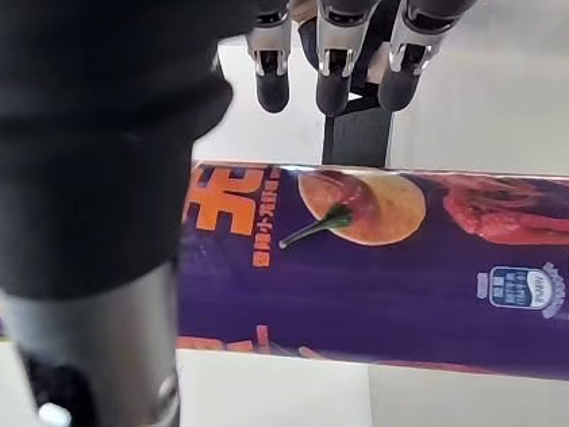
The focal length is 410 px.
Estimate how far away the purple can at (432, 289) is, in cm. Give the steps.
True size ≈ 6.2 cm
Edge pixels: (426, 367), (443, 171)
Apparent size = √((443 − 426)² + (367 − 171)²) = 197 px
Depth = focal length × true size / apparent size = 410 × 6.2 / 197 = 12.9 cm
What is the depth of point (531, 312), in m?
0.118
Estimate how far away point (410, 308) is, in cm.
11.8
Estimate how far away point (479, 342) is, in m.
0.120
